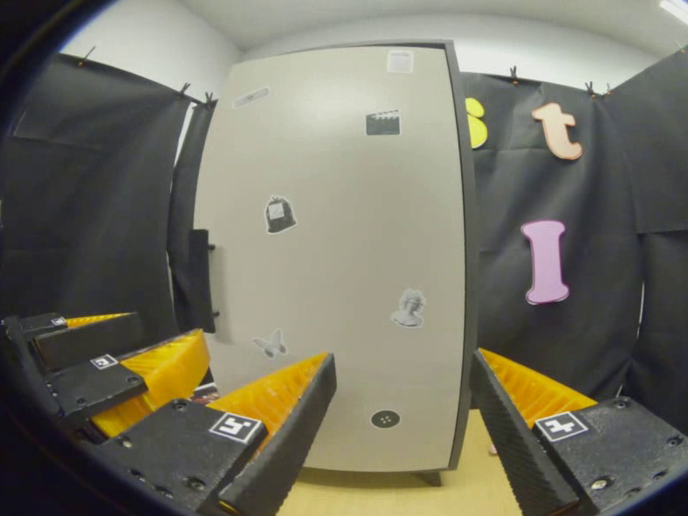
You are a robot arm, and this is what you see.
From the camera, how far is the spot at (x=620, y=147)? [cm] 58.0 cm.
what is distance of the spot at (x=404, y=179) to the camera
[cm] 29.4 cm.
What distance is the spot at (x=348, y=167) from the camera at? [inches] 11.8 in.
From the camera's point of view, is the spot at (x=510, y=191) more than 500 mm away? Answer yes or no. Yes.
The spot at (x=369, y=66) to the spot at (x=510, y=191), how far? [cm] 68.2 cm.
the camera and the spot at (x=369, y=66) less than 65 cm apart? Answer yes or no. Yes.
